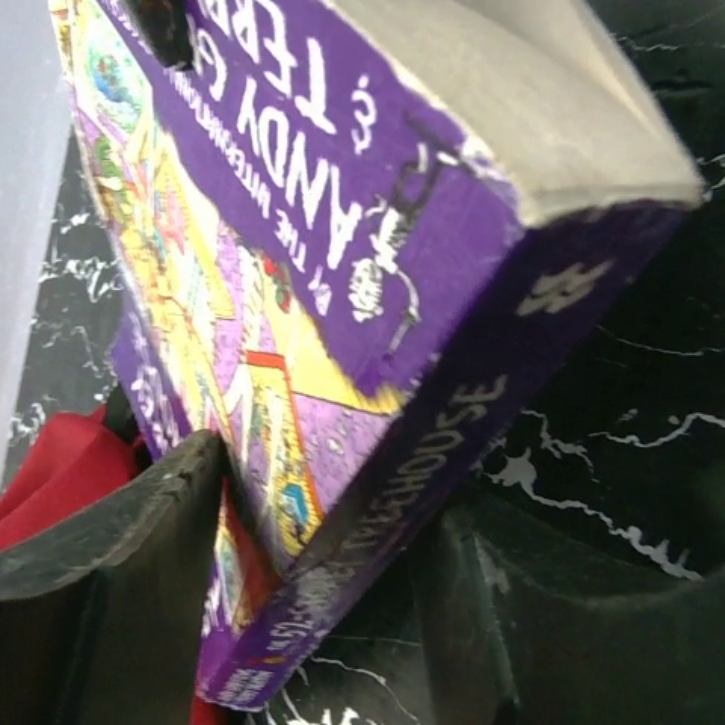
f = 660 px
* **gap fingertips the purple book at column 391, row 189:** 92 millimeters.
